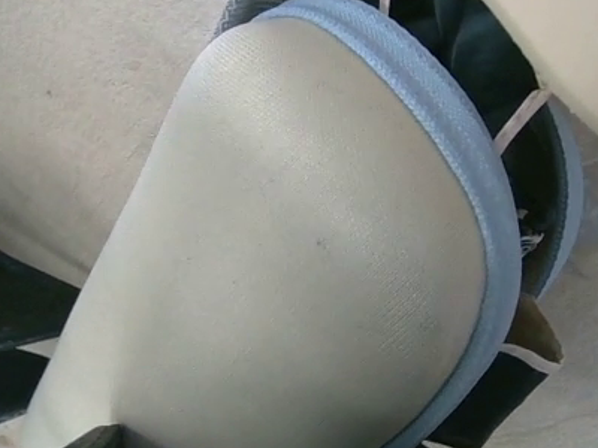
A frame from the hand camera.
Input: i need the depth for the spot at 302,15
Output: 3.9 in
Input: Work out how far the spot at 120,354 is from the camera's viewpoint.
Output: 5.1 in
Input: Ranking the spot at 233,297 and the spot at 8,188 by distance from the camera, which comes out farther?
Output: the spot at 8,188
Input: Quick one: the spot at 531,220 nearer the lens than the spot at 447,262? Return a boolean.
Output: false
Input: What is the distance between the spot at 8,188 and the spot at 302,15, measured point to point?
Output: 6.2 in
